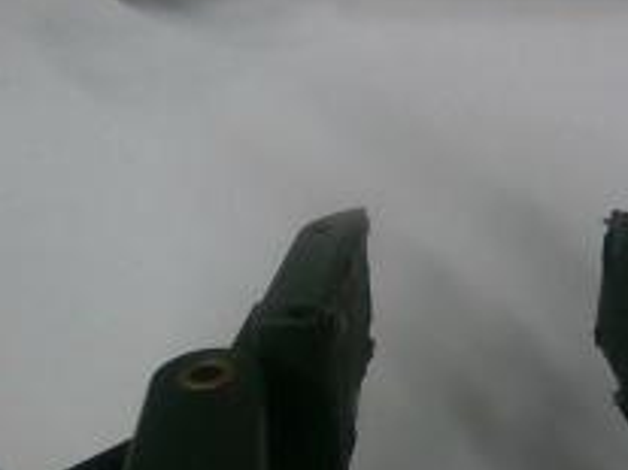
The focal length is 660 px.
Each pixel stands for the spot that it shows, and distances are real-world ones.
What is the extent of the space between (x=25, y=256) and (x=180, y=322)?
45 millimetres

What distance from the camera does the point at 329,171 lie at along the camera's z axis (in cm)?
16.8

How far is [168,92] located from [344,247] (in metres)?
0.114

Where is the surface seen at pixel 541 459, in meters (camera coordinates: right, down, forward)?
(0.046, 0.046, 0.129)

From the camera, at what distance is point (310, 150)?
0.564 feet

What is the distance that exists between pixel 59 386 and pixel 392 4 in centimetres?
13.1

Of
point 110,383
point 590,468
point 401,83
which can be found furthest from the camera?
point 401,83

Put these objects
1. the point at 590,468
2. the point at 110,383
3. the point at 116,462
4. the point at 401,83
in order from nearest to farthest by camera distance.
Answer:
the point at 116,462 → the point at 590,468 → the point at 110,383 → the point at 401,83

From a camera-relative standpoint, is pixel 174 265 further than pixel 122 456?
Yes

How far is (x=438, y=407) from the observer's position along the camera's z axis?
138 mm

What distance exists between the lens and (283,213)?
0.543 ft

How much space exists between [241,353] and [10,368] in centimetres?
10.6

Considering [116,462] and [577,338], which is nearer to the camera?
[116,462]

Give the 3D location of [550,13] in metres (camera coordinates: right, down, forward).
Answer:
(0.067, -0.062, 0.177)

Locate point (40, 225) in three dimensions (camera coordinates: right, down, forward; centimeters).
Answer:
(-6.7, -0.2, 17.7)

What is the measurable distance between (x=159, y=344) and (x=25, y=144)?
0.072 metres

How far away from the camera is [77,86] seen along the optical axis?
0.196 meters

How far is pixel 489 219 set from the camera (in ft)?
0.505

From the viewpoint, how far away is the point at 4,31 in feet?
0.689

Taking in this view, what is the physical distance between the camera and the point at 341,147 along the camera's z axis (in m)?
0.171

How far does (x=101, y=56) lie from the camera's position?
0.199m

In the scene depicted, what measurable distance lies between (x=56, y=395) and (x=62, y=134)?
0.071m
